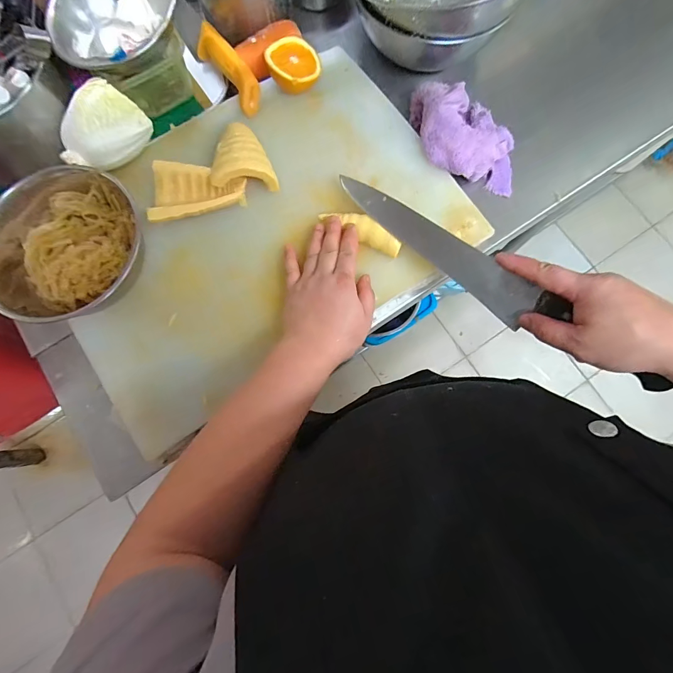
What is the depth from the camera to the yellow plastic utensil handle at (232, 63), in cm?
48.1
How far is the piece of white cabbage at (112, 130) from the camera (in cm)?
43.4
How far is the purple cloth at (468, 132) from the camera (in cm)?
47.4
